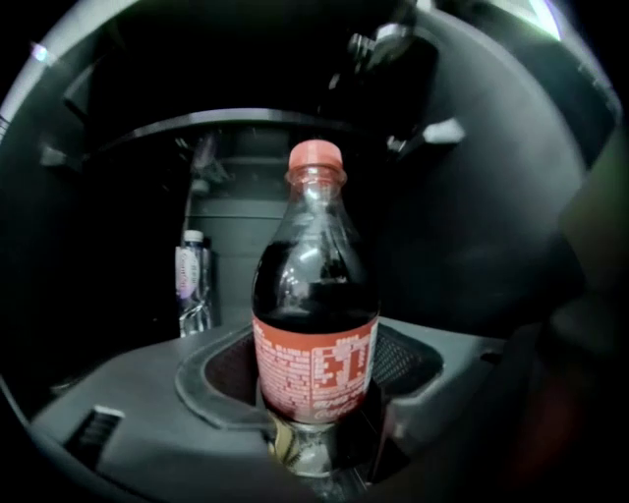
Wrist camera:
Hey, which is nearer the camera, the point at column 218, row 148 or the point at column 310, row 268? Comparing how far the point at column 218, row 148 and the point at column 310, row 268 are from the camera, the nearer is the point at column 310, row 268.
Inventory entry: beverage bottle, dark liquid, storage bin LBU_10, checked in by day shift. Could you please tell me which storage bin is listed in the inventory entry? Storage bin LBU_10.
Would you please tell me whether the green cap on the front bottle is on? It is on, but the cap is red, not green.
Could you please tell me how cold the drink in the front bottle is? Sorry, the photo can't show its temperature.
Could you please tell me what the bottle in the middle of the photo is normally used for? It is normally used for holding a drink and pouring or drinking it.
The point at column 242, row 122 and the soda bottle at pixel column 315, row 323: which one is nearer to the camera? Measured from the camera, the closer of the point at column 242, row 122 and the soda bottle at pixel column 315, row 323 is the soda bottle at pixel column 315, row 323.
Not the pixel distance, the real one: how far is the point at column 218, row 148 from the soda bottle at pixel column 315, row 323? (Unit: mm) A string stretched from the point at column 218, row 148 to the soda bottle at pixel column 315, row 323 would measure 360 mm.
